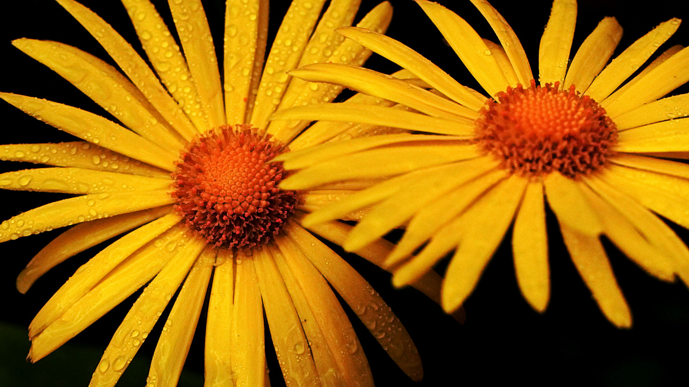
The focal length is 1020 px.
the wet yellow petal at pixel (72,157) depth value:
12cm
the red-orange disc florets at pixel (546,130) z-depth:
11cm
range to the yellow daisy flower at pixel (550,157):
11cm
